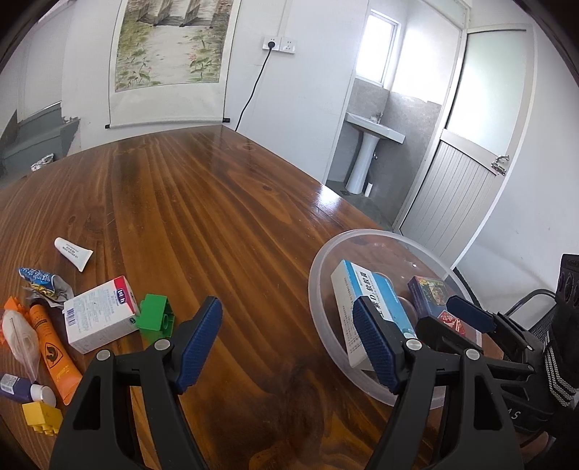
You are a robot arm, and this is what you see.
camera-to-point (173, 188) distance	331 mm
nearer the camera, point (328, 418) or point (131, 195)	point (328, 418)
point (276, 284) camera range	228 mm
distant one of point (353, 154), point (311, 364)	point (353, 154)
